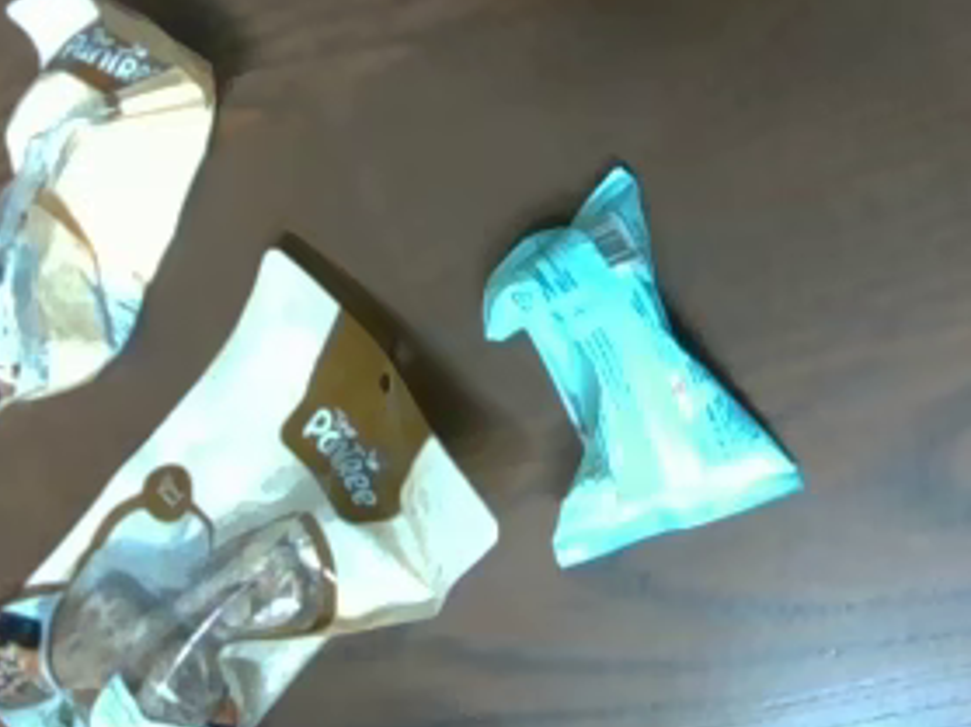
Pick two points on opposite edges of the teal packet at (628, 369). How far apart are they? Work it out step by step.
Actual size: about 11.2 cm
Opposite edges: (578, 218), (682, 528)
Apparent size = sqrt((682 - 578)^2 + (528 - 218)^2) = 327 px
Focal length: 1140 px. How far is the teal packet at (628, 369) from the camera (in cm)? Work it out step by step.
Distance = focal length * actual size / apparent size = 1140 * 11.2 / 327 = 39.0 cm
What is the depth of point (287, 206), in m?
0.477
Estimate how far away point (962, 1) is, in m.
0.399
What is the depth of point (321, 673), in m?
0.446
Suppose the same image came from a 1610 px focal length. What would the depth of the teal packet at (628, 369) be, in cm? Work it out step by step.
Distance = focal length * actual size / apparent size = 1610 * 11.2 / 327 = 55.1 cm
